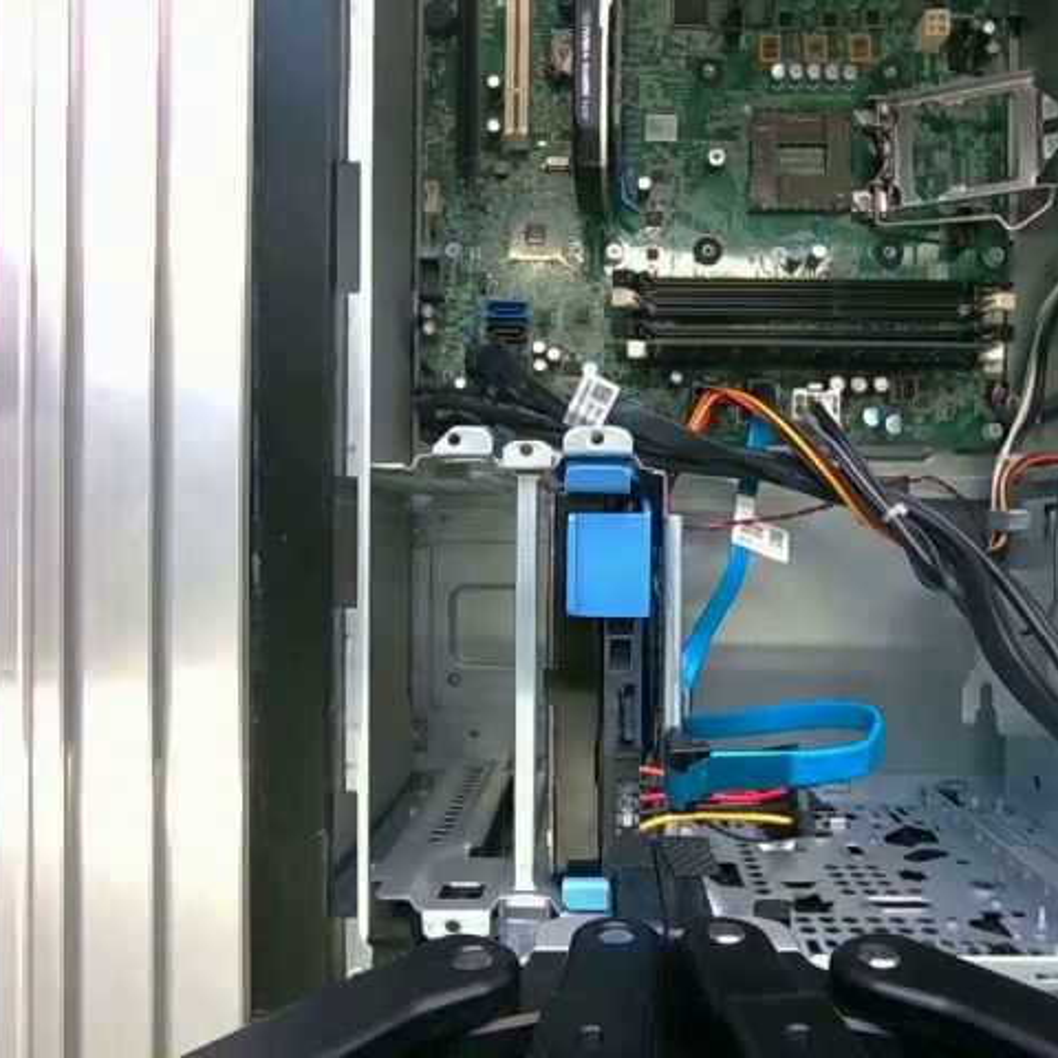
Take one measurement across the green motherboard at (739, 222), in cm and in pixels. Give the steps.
Physical size ≈ 23.8 cm
Edge pixels: (421, 218), (998, 226)
Size in pixels = √((998 - 421)² + (226 - 218)²) = 577 px
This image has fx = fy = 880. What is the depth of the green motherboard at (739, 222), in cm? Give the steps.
Depth = focal length · physical size / size in pixels = 880 · 23.8 / 577 = 36.3 cm
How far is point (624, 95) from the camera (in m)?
0.36
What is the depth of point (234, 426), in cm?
38.2
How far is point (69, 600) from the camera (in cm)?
38.2
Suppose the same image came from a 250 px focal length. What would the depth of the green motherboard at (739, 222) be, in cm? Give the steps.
Depth = focal length · physical size / size in pixels = 250 · 23.8 / 577 = 10.3 cm
